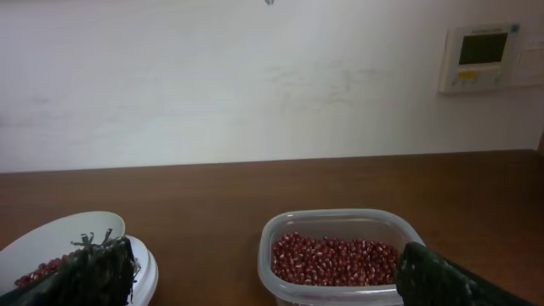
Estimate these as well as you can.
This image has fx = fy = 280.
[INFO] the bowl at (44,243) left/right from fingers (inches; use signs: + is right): -10.1
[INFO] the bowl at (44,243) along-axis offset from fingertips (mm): 166
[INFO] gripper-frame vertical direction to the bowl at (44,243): down
